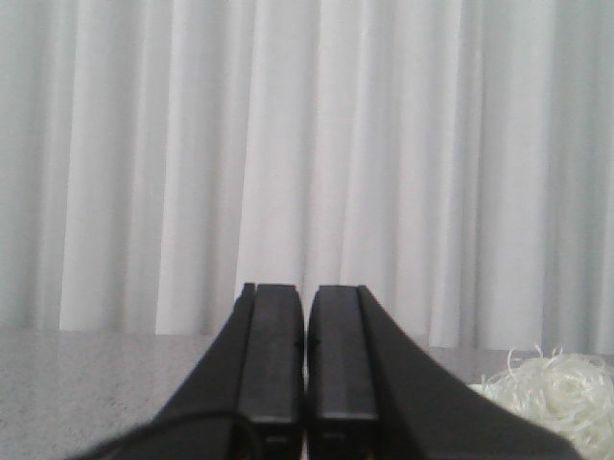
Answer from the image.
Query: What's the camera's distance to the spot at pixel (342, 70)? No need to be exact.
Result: 75 cm
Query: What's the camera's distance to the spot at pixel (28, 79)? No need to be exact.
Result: 77 cm
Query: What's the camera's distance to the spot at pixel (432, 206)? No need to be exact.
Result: 74 cm
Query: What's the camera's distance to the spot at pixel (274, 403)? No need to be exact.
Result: 7 cm
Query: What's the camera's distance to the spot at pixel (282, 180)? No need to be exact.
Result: 74 cm
